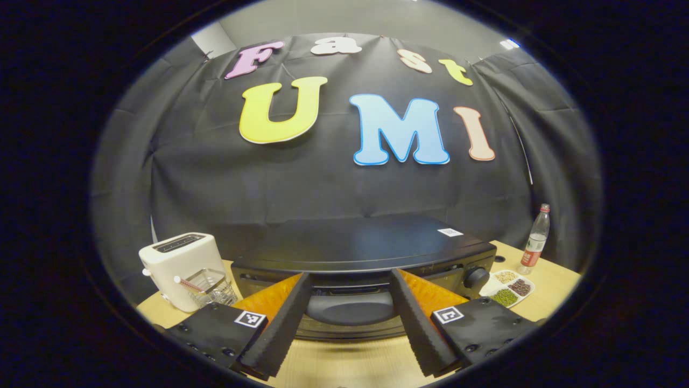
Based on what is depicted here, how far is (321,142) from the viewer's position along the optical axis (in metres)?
0.52

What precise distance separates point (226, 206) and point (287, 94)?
1.682 feet

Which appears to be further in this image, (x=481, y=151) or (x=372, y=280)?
(x=481, y=151)

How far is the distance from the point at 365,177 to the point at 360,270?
0.41 m

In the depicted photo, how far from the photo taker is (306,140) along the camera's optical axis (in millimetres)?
512

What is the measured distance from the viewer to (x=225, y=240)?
0.49 m

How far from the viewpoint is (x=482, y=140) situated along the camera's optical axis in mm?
569

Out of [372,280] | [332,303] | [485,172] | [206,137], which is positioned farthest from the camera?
[485,172]

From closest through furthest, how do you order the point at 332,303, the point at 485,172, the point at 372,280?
the point at 332,303, the point at 372,280, the point at 485,172

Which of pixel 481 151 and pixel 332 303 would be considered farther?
pixel 481 151

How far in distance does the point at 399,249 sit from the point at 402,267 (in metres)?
0.05

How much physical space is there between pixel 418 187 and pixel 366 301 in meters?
0.50

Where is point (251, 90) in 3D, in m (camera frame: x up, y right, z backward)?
(0.507, -0.388, -0.503)

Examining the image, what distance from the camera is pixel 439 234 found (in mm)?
246

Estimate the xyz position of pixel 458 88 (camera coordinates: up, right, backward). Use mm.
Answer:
(644, 592, -568)

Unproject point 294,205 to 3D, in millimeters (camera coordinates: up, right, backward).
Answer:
(-26, -157, -518)

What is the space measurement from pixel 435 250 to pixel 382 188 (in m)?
0.36

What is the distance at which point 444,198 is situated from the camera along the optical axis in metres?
0.55

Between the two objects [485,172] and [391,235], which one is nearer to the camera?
[391,235]

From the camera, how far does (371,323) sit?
0.346ft

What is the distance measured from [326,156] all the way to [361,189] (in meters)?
0.16

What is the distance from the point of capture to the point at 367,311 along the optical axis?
0.372ft

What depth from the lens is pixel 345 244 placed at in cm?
23.7
